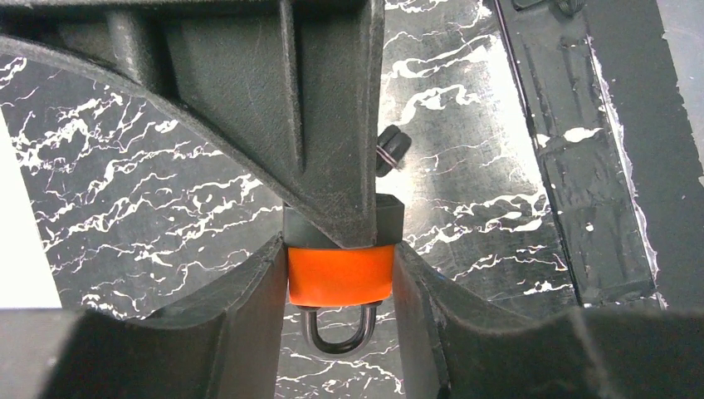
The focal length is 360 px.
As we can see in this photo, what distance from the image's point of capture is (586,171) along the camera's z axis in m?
0.34

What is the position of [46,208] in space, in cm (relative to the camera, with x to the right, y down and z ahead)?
(-46.4, 0.8, 54.9)

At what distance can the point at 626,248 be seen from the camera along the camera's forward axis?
336 millimetres

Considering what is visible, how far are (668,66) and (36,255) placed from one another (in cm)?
84.1

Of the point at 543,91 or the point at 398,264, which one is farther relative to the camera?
the point at 543,91

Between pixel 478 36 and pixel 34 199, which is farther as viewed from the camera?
pixel 34 199

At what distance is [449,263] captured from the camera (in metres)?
0.38

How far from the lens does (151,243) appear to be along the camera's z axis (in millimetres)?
496

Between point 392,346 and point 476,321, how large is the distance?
14.75 inches

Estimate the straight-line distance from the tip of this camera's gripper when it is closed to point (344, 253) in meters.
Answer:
0.02

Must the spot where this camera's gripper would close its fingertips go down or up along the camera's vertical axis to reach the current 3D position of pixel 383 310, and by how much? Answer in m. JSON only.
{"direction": "down", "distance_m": 0.105}

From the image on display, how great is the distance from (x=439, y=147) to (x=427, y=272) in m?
0.29

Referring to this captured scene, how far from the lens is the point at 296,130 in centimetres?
10.0

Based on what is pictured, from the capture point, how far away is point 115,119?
49.3cm

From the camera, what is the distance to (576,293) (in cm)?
35.2

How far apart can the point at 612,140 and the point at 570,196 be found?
62mm

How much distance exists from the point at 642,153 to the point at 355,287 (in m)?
0.34

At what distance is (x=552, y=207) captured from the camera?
352mm

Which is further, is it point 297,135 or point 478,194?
point 478,194

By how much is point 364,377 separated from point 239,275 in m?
0.38

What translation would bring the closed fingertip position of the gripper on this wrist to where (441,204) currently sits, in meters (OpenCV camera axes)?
(0.104, -0.016, 0.231)

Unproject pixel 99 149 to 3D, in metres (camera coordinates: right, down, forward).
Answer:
(-0.352, -0.077, 0.507)

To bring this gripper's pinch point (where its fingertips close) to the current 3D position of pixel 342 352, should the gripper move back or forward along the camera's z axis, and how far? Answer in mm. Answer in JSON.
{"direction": "forward", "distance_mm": 30}

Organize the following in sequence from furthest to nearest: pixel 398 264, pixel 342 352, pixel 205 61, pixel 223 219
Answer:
pixel 223 219, pixel 342 352, pixel 398 264, pixel 205 61

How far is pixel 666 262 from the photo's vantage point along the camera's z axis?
1.073ft

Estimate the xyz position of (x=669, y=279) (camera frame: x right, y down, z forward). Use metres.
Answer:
(0.299, 0.071, 0.327)

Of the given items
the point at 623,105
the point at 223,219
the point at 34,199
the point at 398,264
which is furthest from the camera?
the point at 34,199
